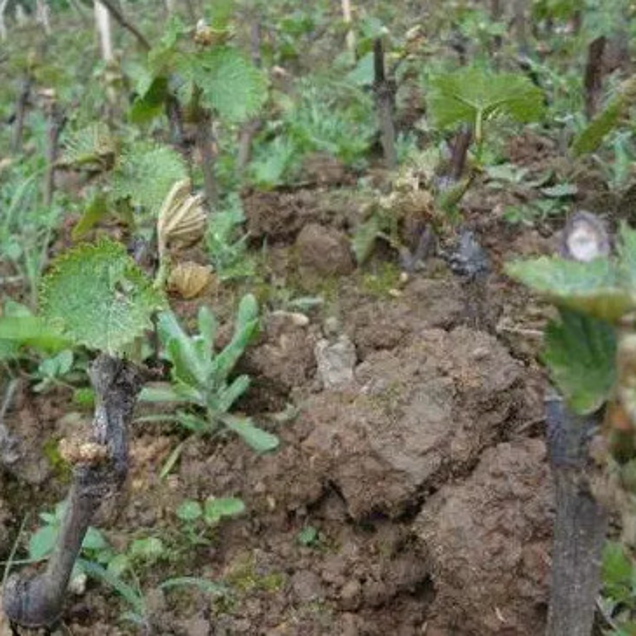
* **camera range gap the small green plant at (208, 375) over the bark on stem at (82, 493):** 5.4 inches
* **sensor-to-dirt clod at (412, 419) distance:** 26.9 inches
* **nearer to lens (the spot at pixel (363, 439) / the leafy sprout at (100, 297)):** The leafy sprout at (100, 297)
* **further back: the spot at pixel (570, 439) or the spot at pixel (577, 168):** The spot at pixel (577, 168)
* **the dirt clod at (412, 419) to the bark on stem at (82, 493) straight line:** 6.4 inches
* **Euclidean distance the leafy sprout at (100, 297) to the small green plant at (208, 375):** 6.6 inches
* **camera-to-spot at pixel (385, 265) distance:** 33.3 inches
